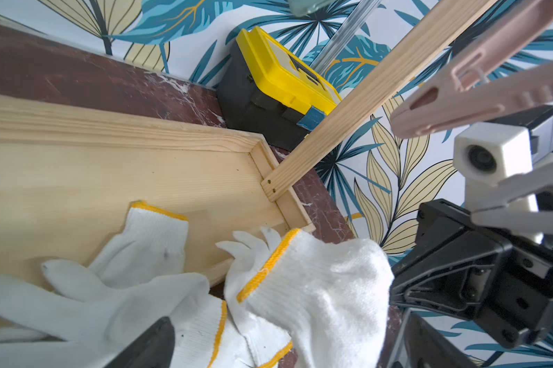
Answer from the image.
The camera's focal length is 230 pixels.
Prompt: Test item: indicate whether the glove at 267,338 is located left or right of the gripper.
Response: Left.

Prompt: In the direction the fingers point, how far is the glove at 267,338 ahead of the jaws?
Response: Around 13.9 centimetres forward.

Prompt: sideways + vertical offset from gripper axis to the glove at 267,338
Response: The gripper should go 3.0 centimetres left and 22.5 centimetres down.

